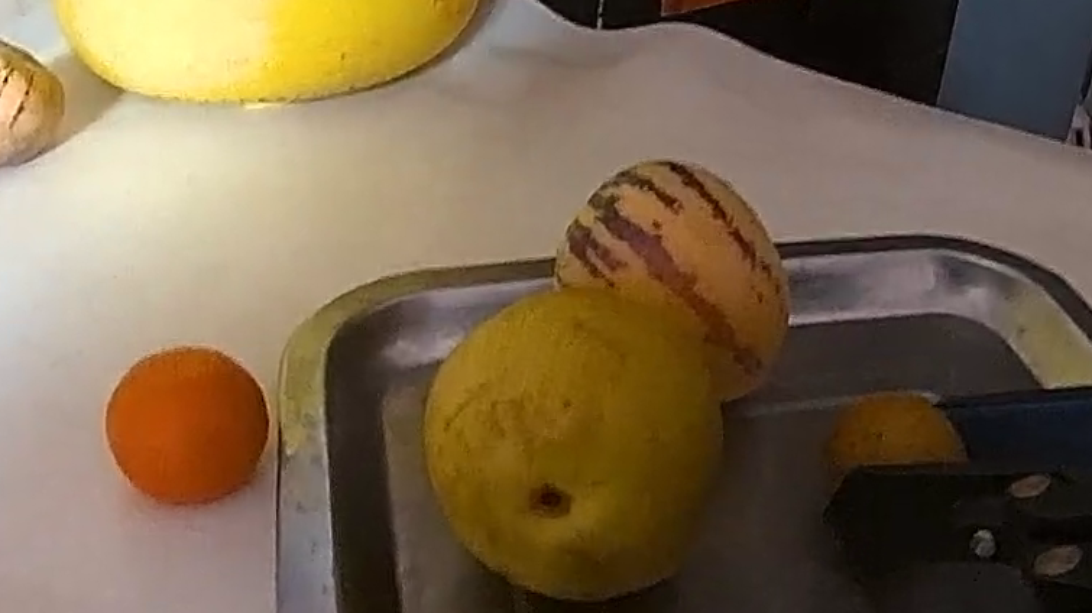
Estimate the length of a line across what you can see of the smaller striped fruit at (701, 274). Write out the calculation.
Physical size ≈ 5.1 cm
Opposite edges: (591, 196), (785, 333)
Apparent size = √((785 - 591)² + (333 - 196)²) = 237 px
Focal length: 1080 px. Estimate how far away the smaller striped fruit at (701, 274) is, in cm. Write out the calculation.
Distance = focal length × physical size / apparent size = 1080 × 5.1 / 237 = 23.2 cm
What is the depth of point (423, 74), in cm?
40.9
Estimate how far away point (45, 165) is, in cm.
32.5
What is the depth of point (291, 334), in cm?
26.5
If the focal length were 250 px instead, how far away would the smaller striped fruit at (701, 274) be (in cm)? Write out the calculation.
Distance = focal length × physical size / apparent size = 250 × 5.1 / 237 = 5.4 cm
